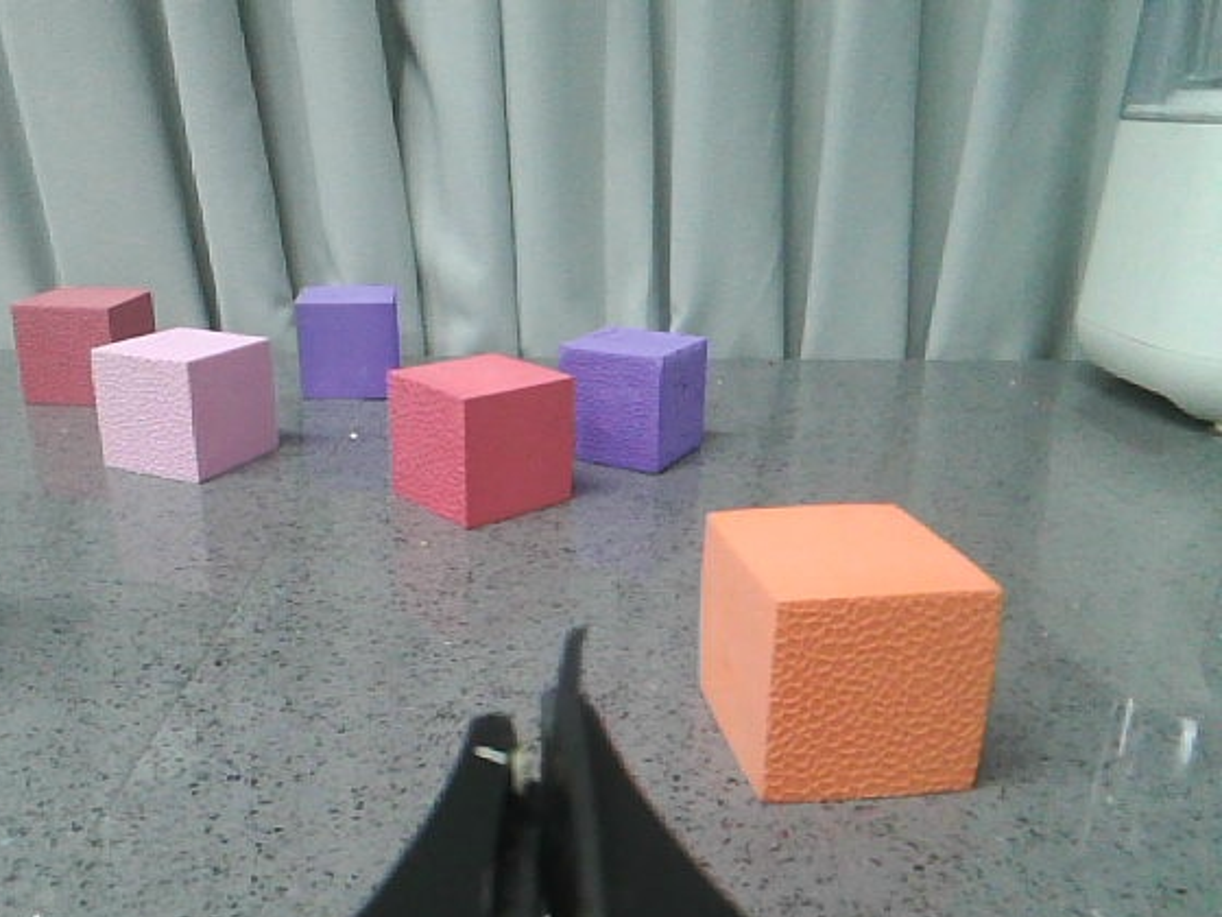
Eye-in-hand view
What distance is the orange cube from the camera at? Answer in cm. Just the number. 26.8
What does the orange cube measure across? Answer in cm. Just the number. 8.4
